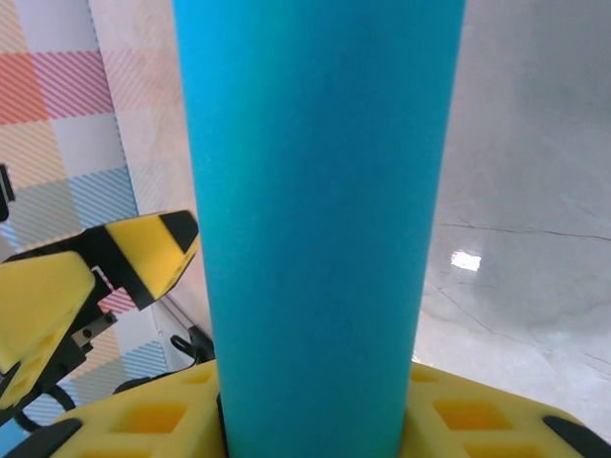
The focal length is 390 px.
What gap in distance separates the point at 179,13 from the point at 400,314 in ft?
0.157

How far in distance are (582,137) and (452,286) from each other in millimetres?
86

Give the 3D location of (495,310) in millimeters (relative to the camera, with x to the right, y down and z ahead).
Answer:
(85, 36, 174)

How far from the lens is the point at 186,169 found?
0.403m

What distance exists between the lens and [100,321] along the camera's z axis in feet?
0.788

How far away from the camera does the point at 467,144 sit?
16.1 centimetres

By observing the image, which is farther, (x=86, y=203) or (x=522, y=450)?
(x=86, y=203)

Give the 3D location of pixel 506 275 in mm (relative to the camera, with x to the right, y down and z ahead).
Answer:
(85, 20, 165)

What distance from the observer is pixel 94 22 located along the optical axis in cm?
49.7

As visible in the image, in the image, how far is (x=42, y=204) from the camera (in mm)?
574

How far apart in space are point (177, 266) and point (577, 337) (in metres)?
0.206

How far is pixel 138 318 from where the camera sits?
72.9 cm

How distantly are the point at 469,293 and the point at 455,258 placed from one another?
0.69 inches

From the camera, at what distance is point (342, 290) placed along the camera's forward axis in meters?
0.050

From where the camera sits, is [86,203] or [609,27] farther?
[86,203]

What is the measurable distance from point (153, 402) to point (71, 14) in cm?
64.2

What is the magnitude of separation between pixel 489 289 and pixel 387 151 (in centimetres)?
15.2

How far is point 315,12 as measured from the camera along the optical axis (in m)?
0.039

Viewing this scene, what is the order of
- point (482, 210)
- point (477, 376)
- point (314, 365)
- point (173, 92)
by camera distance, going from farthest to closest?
1. point (173, 92)
2. point (477, 376)
3. point (482, 210)
4. point (314, 365)

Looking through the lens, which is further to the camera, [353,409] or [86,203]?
[86,203]

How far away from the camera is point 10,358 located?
124mm

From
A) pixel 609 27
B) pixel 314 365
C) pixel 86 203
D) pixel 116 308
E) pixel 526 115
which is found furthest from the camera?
pixel 116 308

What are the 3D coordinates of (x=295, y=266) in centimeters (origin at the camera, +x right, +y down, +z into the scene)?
(-0.1, 0.5, 4.9)
